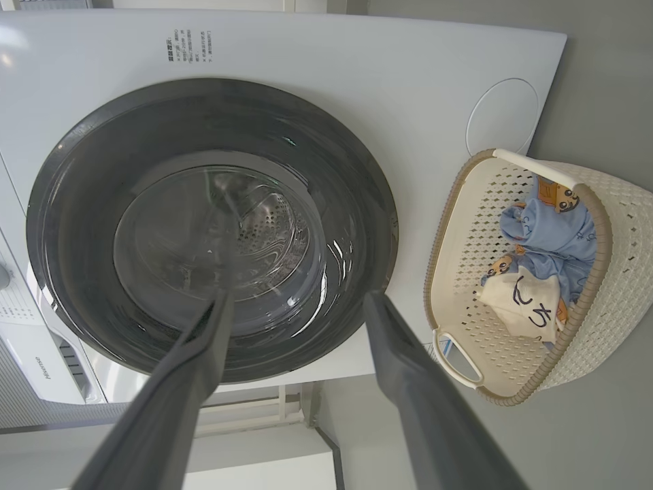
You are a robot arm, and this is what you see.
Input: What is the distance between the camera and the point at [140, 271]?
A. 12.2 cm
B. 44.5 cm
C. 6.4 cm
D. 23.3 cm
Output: B. 44.5 cm
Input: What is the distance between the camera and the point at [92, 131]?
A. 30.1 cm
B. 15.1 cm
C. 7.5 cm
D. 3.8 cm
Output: A. 30.1 cm
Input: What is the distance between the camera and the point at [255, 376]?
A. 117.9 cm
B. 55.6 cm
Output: B. 55.6 cm
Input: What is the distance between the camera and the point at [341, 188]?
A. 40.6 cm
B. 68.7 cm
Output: A. 40.6 cm
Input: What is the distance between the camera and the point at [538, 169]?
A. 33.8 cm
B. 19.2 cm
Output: A. 33.8 cm
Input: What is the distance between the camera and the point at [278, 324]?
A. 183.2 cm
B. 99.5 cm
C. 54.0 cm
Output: C. 54.0 cm
